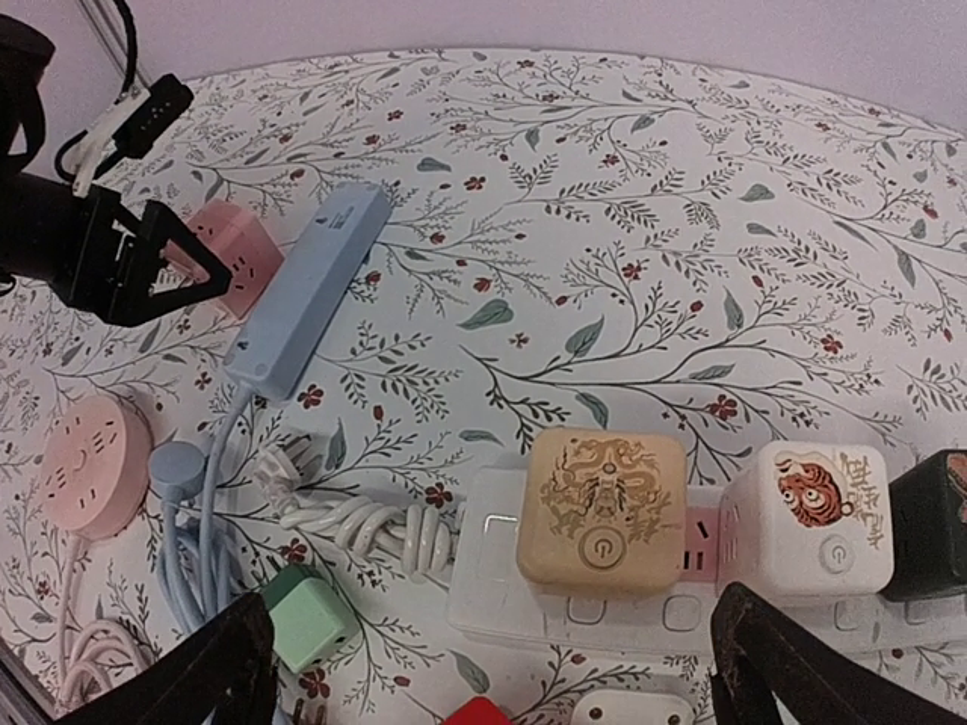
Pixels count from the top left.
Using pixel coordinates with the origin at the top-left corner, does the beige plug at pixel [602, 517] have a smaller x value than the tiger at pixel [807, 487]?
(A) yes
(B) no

A

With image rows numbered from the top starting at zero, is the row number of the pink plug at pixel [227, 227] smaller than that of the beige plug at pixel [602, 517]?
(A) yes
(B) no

A

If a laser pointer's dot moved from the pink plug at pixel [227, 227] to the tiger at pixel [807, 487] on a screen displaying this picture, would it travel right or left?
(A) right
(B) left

A

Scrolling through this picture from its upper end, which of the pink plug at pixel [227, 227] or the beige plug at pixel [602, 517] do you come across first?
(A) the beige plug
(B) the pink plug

B

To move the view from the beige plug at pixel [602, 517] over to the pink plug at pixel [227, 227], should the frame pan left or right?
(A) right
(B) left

B

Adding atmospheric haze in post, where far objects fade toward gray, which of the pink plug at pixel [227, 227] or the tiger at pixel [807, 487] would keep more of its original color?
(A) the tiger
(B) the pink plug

A

